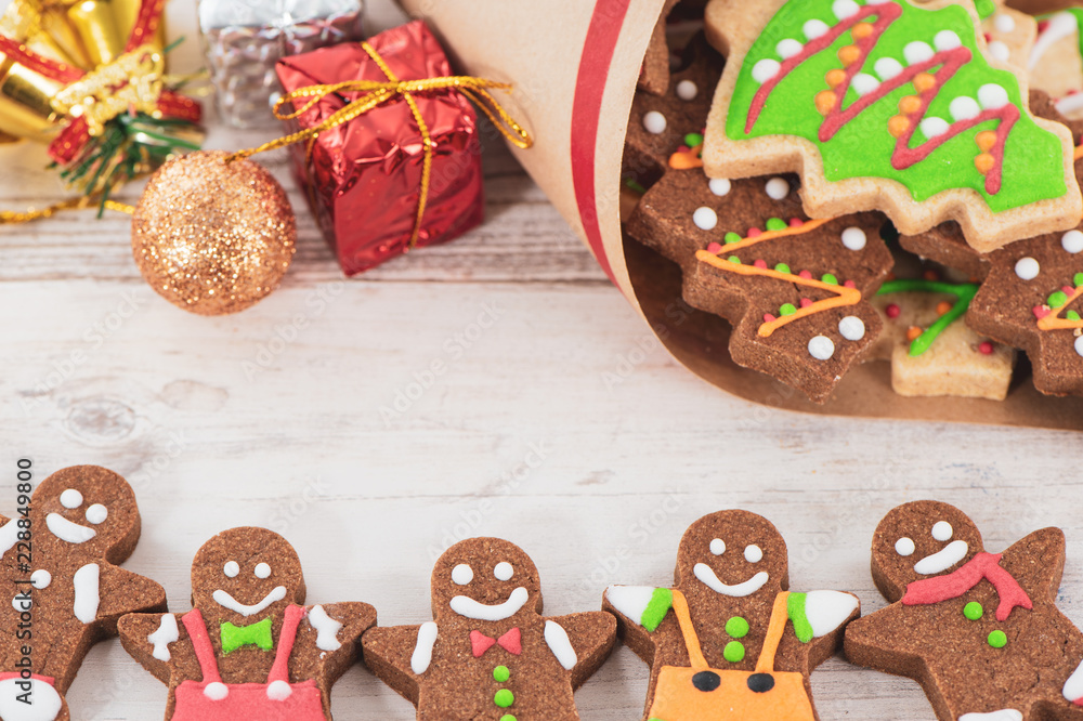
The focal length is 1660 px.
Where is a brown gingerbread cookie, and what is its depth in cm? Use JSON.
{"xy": [770, 272], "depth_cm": 39.9}
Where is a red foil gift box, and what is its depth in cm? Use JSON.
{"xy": [387, 151], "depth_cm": 40.8}
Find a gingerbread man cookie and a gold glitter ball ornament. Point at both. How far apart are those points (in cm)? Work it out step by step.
Gingerbread man cookie: pixel (249, 636), depth ≈ 36.9 cm
Gold glitter ball ornament: pixel (212, 233), depth ≈ 40.1 cm
Gap across the image ≈ 9.3 cm
Depth gap = 40.1 - 36.9 = 3.2 cm
Total distance = √(gap across the image² + depth gap²) = √(9.3² + 3.2²) = 9.8 cm
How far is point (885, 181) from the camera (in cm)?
39.8
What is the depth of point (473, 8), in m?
0.41
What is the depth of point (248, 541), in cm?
38.2
